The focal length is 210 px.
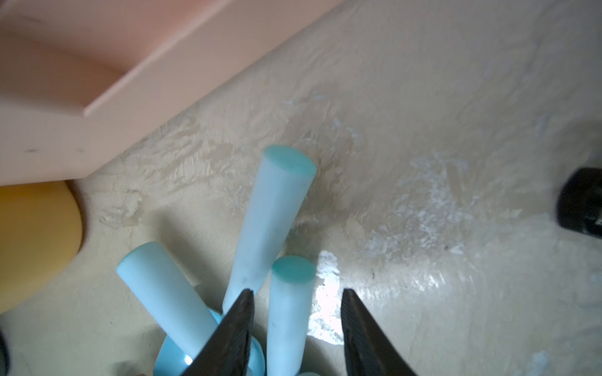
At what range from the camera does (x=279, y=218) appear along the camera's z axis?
96 mm

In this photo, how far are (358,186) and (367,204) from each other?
11 millimetres

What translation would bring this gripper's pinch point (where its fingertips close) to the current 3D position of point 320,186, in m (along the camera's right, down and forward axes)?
(0.013, -0.051, 0.033)

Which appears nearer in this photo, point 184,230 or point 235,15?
point 235,15

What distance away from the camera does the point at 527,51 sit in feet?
0.330

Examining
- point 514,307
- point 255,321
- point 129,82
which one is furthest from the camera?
point 255,321

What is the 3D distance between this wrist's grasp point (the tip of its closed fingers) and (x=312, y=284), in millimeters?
24

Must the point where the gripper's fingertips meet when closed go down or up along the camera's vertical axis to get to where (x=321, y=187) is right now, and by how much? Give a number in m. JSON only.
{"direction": "up", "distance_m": 0.050}

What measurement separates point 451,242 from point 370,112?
0.265 feet

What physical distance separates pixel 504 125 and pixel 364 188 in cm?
7.3

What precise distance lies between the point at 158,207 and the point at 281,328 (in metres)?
0.116

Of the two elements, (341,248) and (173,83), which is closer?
(173,83)

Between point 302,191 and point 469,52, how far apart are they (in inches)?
4.18

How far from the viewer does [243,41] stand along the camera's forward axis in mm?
103

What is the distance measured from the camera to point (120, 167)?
0.158 meters

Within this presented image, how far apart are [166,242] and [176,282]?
1.45 inches

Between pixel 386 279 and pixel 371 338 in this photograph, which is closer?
pixel 371 338

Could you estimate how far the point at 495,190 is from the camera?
109 mm

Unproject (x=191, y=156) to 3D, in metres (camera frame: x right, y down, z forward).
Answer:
(-0.073, -0.019, 0.145)

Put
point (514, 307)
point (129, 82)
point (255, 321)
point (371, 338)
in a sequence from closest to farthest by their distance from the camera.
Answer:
1. point (371, 338)
2. point (129, 82)
3. point (514, 307)
4. point (255, 321)

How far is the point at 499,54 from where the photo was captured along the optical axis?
10.3cm

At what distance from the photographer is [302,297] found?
0.376 feet

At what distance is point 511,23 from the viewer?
0.101m

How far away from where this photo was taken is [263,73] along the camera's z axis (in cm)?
12.8

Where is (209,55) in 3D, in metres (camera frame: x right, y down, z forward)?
(-0.042, -0.059, 0.101)

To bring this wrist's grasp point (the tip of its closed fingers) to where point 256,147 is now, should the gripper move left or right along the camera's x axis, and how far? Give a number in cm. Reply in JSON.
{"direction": "left", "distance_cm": 2.7}

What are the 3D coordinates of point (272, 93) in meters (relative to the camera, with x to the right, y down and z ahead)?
(-0.015, -0.053, 0.128)
